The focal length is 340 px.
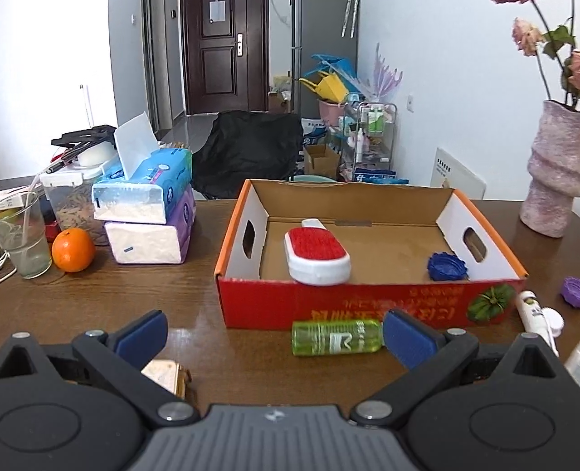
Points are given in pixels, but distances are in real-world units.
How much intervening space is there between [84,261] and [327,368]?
1.098ft

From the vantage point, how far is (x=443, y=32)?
1.238 m

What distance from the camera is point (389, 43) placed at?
188.6 cm

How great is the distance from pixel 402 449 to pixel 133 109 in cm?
320.1

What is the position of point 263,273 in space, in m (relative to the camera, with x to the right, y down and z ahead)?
(-0.032, 0.047, 0.419)

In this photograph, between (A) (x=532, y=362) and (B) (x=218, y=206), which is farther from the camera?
(B) (x=218, y=206)

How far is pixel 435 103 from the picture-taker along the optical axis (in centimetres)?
144.7

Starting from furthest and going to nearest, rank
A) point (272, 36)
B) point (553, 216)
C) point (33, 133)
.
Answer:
point (272, 36)
point (33, 133)
point (553, 216)

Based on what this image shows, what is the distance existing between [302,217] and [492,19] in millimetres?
1097

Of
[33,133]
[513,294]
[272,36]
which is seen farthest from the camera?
[272,36]

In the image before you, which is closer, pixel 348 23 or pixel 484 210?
pixel 484 210

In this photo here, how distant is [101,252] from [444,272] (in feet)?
1.550

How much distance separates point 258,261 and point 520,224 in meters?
0.500

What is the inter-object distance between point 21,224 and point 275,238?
14.38 inches

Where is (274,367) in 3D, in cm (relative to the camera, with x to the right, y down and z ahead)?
(-1.4, 12.4, 30.2)

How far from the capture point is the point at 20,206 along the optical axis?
0.373 meters

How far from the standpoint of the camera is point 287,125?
1617 mm

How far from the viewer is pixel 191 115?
14.319 feet

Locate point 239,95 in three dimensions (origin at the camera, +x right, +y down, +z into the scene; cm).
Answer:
(-68.5, -192.8, 437.5)

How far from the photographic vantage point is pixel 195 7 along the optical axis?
11.941 ft

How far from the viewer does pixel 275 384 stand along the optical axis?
0.286m

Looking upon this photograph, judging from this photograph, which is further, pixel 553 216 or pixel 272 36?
pixel 272 36

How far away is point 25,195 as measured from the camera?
377 mm
